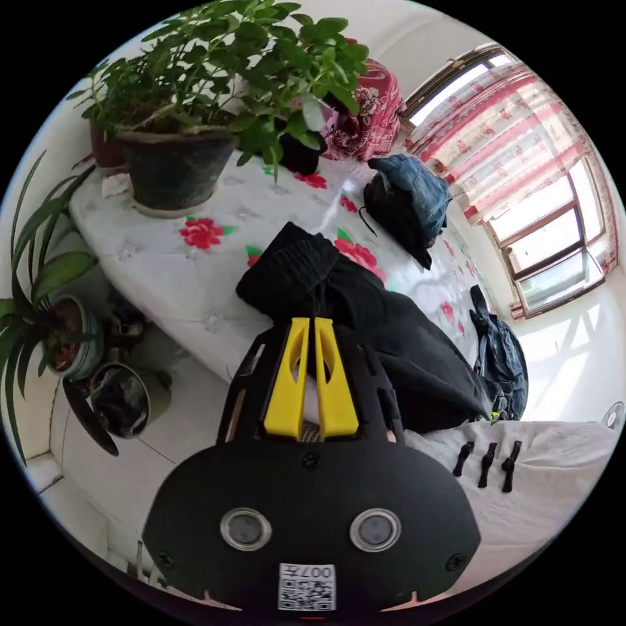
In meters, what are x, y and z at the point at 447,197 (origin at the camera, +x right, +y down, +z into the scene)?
(0.533, -0.493, 0.534)

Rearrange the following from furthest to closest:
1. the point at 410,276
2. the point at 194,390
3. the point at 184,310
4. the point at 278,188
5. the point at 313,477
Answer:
the point at 194,390 → the point at 410,276 → the point at 278,188 → the point at 184,310 → the point at 313,477

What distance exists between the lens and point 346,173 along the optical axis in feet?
2.204

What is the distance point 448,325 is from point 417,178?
59.2 cm

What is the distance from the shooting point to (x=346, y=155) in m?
0.740

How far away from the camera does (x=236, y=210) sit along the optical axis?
332mm

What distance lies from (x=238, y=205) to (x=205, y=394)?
954 mm

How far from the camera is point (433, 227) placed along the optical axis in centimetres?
52.6

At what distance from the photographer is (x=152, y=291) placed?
0.696ft

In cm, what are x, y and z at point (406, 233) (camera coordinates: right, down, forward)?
(33.6, -31.9, 59.1)

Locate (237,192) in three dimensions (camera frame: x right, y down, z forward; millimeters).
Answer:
(-186, -300, 349)

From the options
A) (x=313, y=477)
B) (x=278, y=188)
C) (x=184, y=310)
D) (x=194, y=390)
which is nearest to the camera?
(x=313, y=477)

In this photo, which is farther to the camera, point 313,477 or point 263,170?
point 263,170

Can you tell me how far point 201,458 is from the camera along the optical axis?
4.3 centimetres

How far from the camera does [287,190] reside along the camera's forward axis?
43.0cm

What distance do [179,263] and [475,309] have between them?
5.312 ft

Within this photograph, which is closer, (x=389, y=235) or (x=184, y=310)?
(x=184, y=310)

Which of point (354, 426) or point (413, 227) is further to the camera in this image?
point (413, 227)

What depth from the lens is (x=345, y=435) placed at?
0.061 metres

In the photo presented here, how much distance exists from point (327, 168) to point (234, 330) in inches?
29.20

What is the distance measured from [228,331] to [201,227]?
0.694ft

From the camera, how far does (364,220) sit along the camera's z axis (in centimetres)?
57.1

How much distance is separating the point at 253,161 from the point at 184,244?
1.261ft
